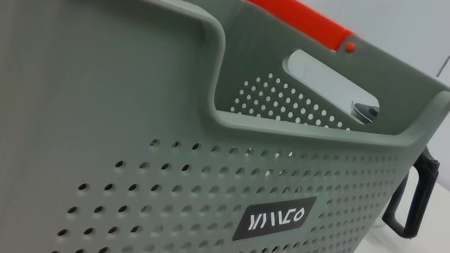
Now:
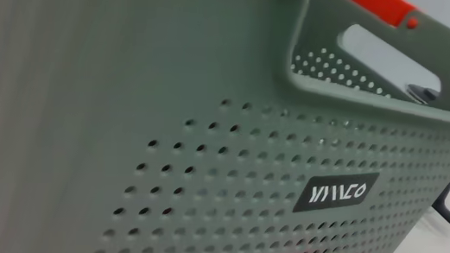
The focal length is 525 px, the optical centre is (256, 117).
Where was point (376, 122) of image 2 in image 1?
[308, 149]
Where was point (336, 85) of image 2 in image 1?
[264, 120]
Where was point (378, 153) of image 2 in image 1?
[313, 178]
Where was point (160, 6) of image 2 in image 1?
[79, 60]
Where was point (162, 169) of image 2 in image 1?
[95, 211]
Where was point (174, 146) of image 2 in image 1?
[105, 188]
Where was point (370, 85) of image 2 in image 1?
[315, 107]
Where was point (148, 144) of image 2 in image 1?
[78, 188]
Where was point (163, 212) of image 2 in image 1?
[99, 252]
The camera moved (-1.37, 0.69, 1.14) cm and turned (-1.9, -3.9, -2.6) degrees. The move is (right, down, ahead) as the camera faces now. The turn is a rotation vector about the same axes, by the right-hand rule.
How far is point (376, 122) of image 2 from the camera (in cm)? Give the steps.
Match in image 1: (308, 149)
Lens distortion: small
Corrected for the turn = (308, 149) rotated by (1.9, 3.9, 2.6) degrees = (343, 135)
Shift in x = 343 - 376 = -33 px
Pixels from centre = 343 - 256 = 87 px
Depth = (focal length * move right - pixels from centre * move ahead) / shift = (525 * (-1.37) - 87 * 1.14) / (-33) = (-719.25 - 99.18) / (-33) = -818.43 / (-33) = 24.8 cm
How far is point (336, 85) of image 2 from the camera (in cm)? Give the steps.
Match in image 1: (264, 120)
Lens distortion: small
Corrected for the turn = (264, 120) rotated by (1.9, 3.9, 2.6) degrees = (300, 104)
Shift in x = 300 - 336 = -36 px
Pixels from centre = 300 - 256 = 44 px
Depth = (focal length * move right - pixels from centre * move ahead) / shift = (525 * (-1.37) - 44 * 1.14) / (-36) = (-719.25 - 50.16) / (-36) = -769.41 / (-36) = 21.4 cm
